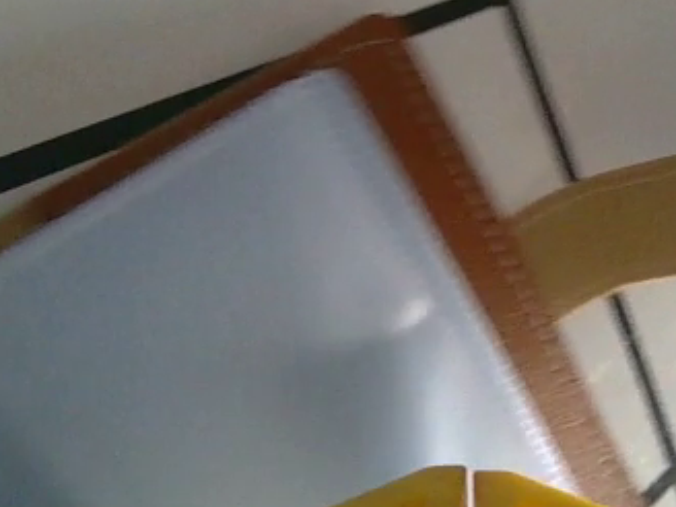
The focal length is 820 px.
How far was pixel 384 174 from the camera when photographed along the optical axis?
0.117 metres

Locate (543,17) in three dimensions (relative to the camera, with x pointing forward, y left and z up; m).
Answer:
(0.144, -0.038, 0.043)

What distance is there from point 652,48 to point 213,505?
4.75 inches

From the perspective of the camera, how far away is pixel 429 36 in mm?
132

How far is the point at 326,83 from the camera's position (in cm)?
11.4

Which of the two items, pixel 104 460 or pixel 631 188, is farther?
pixel 631 188

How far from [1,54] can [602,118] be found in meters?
0.103

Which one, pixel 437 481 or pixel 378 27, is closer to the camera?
pixel 437 481

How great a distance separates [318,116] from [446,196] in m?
0.024

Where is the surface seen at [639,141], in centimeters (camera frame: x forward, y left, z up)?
(15.6, -6.0, 2.2)

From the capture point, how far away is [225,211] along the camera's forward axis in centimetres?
10.6

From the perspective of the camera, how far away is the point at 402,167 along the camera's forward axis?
4.68 inches

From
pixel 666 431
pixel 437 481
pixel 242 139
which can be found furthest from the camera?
pixel 666 431

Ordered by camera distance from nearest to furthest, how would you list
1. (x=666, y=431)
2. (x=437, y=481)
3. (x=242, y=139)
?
(x=437, y=481), (x=242, y=139), (x=666, y=431)

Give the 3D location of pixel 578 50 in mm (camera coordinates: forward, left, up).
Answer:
(148, -45, 39)

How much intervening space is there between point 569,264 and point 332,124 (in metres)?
0.050

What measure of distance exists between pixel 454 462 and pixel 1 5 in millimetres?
86

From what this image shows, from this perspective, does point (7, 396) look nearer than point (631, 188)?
Yes

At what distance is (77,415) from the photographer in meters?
0.097

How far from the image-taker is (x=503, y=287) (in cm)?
12.8

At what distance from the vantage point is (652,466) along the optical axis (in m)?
0.154

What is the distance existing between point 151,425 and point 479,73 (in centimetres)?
7.7

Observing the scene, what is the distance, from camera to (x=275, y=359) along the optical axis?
0.355ft
